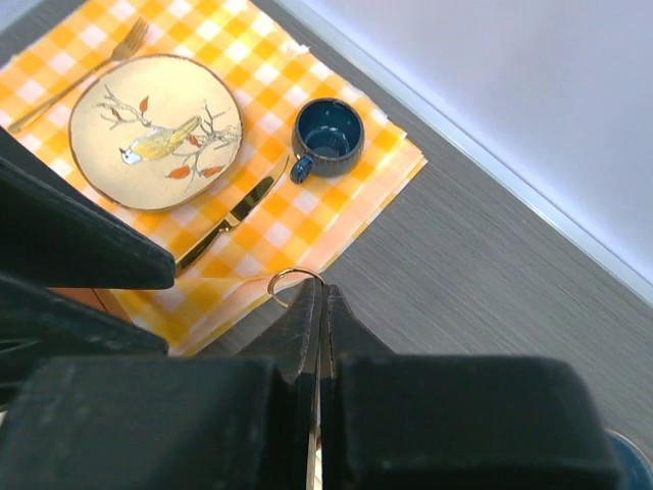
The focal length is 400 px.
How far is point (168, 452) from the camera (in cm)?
3.0
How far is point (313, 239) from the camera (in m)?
0.477
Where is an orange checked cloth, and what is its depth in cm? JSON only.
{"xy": [255, 62], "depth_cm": 52.1}
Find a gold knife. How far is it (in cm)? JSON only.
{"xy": [231, 219], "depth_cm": 47.5}
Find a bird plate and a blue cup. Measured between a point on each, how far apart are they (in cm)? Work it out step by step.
Bird plate: at (152, 127), depth ≈ 48.4 cm
Blue cup: at (327, 133), depth ≈ 50.2 cm
Offset across the image ≈ 21.3 cm
Depth offset = 50.2 − 48.4 = 1.8 cm
Total distance = √(offset across the image² + depth offset²) = √(21.3² + 1.8²) = 21.4 cm
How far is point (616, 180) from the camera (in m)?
0.440
